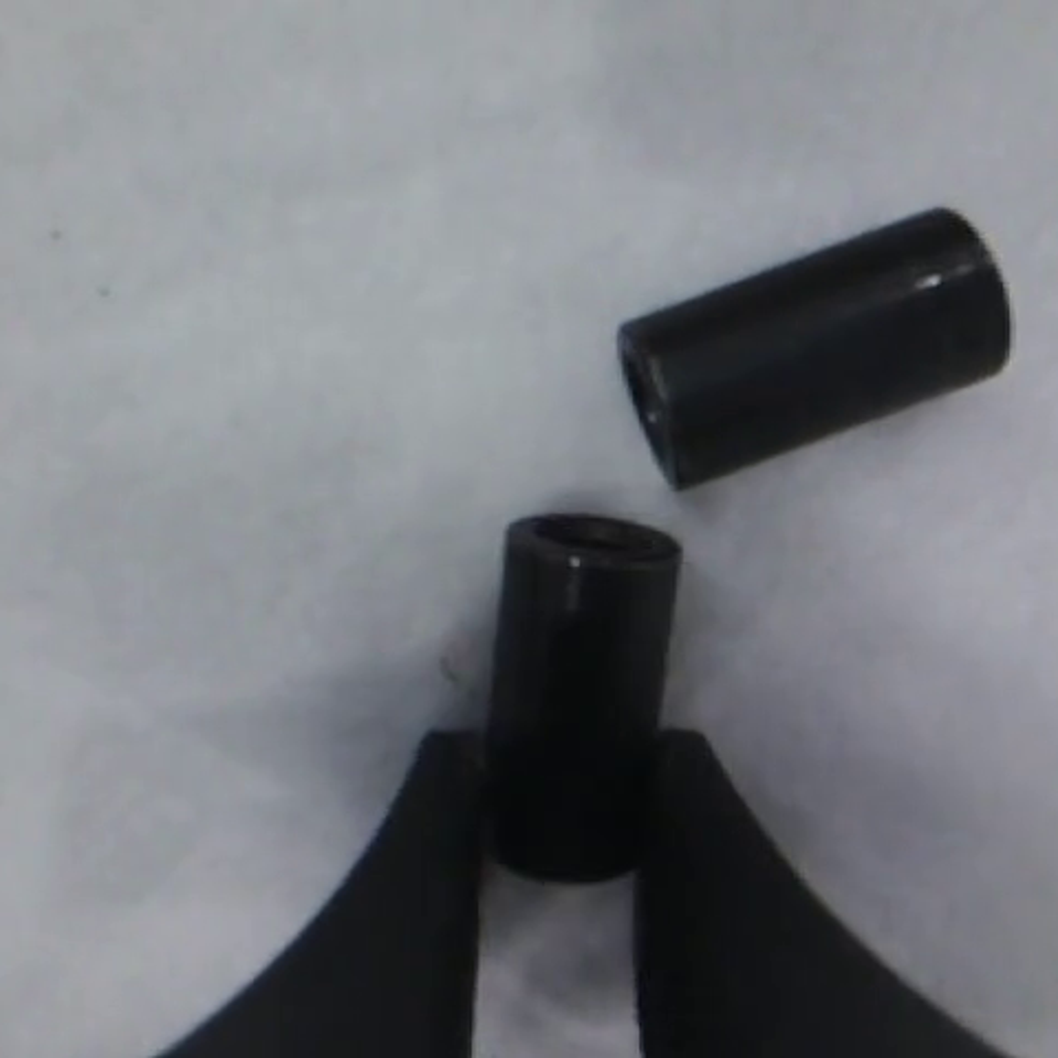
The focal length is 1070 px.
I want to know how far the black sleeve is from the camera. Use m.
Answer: It's 0.103 m away.
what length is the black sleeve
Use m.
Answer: I make the black sleeve about 0.037 m.
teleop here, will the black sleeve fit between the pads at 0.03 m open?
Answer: Yes
